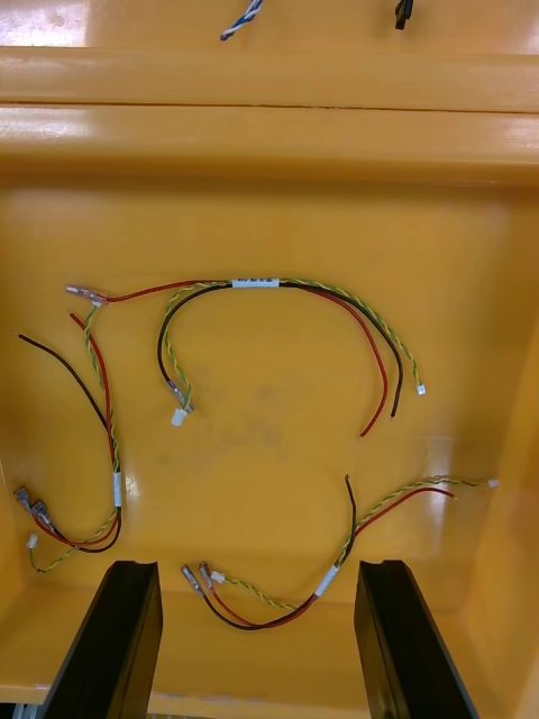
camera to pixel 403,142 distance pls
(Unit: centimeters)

The camera is 14.2 cm from pixel 403,142.

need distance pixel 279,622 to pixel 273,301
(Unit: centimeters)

Close to 21.4 cm.

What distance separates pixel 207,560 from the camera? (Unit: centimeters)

Roughly 29.3 cm from the viewpoint.

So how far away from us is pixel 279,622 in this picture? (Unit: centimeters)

Pixel 279,622 sits about 29.2 cm away.

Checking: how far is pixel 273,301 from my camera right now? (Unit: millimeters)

I'd estimate 229 mm.

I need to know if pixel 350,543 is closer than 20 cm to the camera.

No

